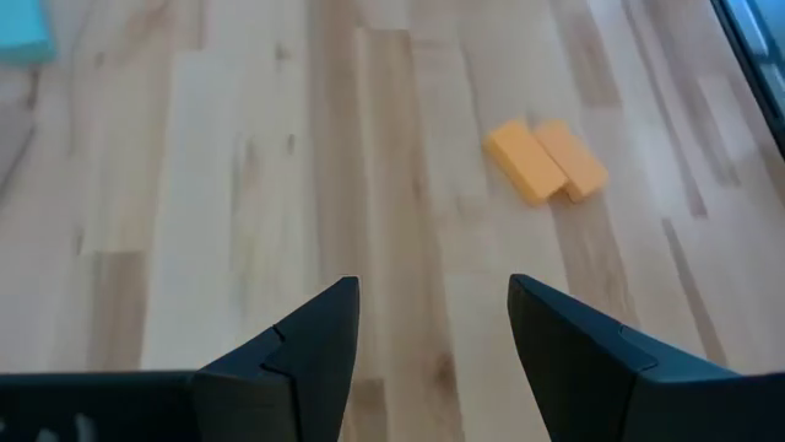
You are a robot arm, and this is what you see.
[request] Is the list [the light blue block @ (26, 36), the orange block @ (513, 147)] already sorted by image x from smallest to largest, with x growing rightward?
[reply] Yes
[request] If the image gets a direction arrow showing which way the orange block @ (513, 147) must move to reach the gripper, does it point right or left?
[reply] Left
